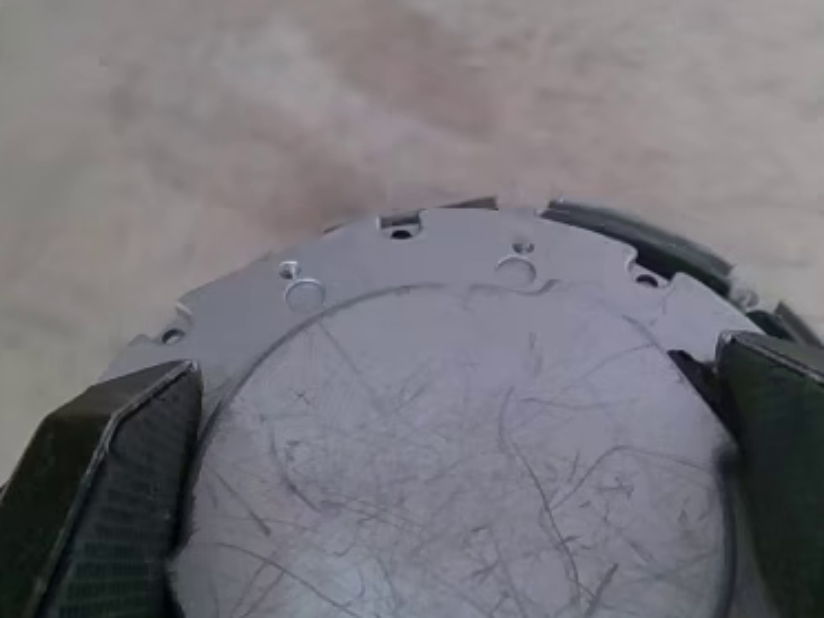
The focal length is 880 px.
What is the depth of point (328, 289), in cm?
11.0
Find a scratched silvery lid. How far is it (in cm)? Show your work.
Location: (452, 570)
Edges: (177, 557), (729, 547)
Apparent span = sqrt((729 - 177)**2 + (557 - 547)**2) = 552 px
True span ~ 5.4 cm
Distance = focal length * true span / apparent span = 880 * 5.4 / 552 = 8.6 cm
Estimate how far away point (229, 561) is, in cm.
8.6
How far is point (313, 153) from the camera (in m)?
0.19
